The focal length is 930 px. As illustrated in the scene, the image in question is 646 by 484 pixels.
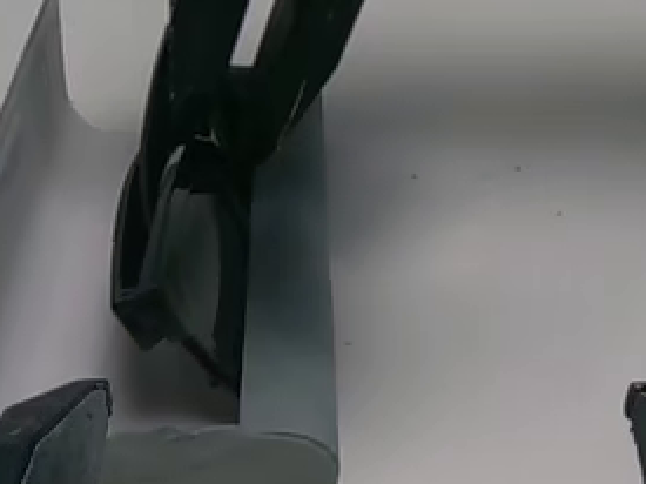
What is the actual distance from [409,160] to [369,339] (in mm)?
84

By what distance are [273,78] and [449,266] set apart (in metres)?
0.078

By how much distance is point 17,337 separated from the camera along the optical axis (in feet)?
0.773

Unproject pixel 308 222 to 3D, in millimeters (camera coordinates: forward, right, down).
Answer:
(248, -4, -5)

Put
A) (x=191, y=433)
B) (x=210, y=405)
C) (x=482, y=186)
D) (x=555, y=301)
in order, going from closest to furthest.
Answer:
(x=191, y=433), (x=210, y=405), (x=555, y=301), (x=482, y=186)

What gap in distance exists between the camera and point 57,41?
0.292 metres

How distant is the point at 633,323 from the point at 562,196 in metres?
0.058

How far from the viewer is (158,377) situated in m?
0.232

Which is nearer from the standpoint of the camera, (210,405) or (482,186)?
(210,405)

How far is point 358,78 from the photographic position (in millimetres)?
351

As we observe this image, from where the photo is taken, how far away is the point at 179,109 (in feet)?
0.705

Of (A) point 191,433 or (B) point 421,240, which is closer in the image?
(A) point 191,433

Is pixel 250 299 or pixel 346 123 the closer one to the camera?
pixel 250 299

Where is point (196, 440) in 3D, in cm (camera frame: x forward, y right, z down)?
(19.4, -2.7, 4.2)

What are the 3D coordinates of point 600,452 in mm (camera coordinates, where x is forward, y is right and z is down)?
(219, 67, 50)

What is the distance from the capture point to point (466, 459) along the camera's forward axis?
21.6 cm

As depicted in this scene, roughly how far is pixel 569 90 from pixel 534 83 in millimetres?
13

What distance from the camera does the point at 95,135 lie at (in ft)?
1.031

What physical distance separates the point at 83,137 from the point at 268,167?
0.081 m

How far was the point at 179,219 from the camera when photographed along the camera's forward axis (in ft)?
0.730

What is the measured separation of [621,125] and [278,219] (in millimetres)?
146

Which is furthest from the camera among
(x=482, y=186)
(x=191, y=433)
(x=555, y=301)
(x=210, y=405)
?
(x=482, y=186)

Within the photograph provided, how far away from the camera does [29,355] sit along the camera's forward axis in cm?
23.5
